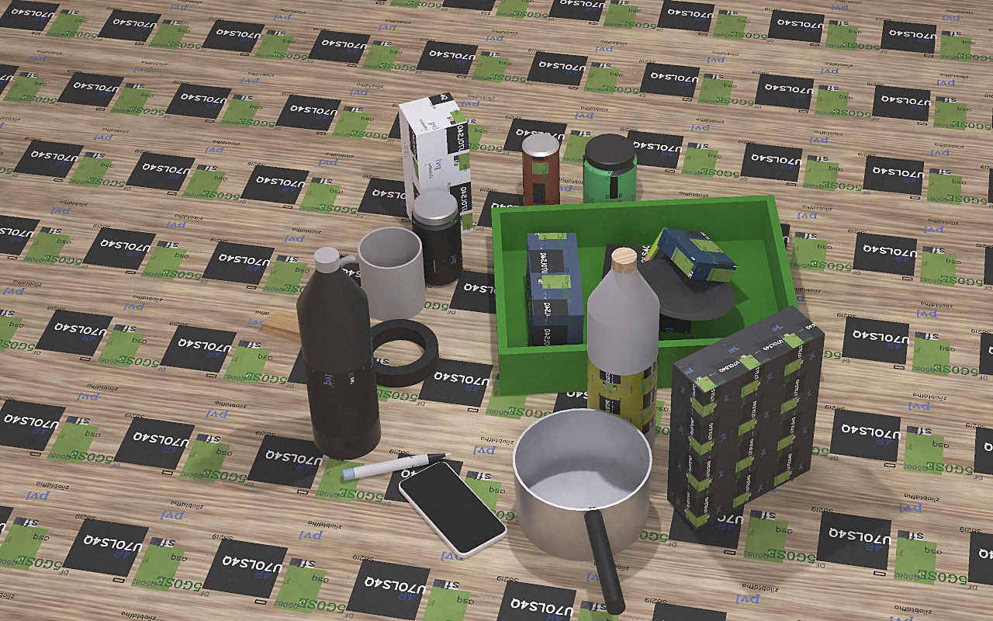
The range from the camera to the box at column 554, row 289 is 264 cm.
The pot at column 583, row 478 appears at a camera distance of 252 cm.
In this image, the depth of the surface at column 225, row 78 is roughly 319 cm.
The camera is separated from the phone at column 452, row 509 by 248 cm.
Between the surface at column 928, row 202 and the surface at column 759, row 357, the one more in the foreground is the surface at column 759, row 357.
